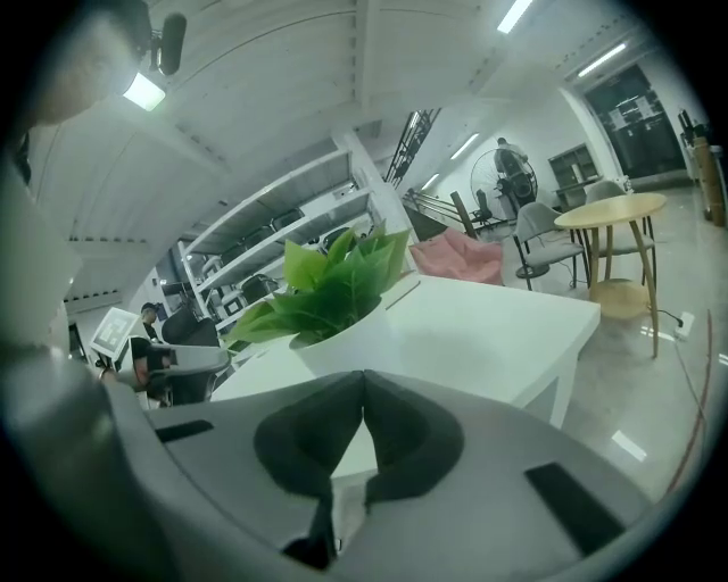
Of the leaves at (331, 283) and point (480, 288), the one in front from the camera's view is the leaves at (331, 283).
